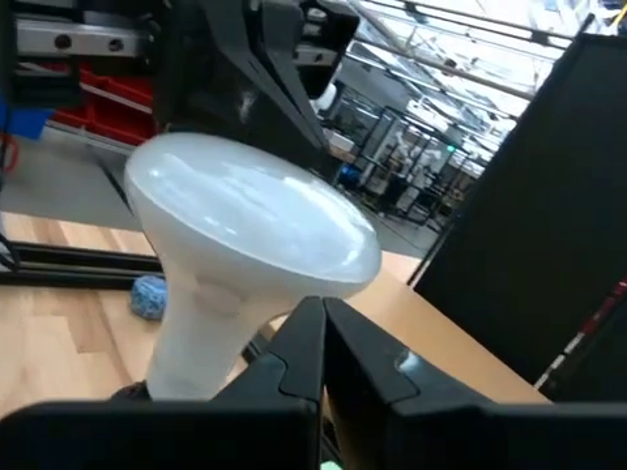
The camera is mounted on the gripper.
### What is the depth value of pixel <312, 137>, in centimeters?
About 16.9 centimeters.

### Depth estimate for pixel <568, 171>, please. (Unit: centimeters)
About 117.6 centimeters.

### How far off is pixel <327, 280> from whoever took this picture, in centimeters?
About 12.6 centimeters.

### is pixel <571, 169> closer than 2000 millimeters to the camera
Yes.

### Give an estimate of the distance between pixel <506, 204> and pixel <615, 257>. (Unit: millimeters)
About 295 millimeters.

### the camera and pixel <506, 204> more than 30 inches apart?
Yes.

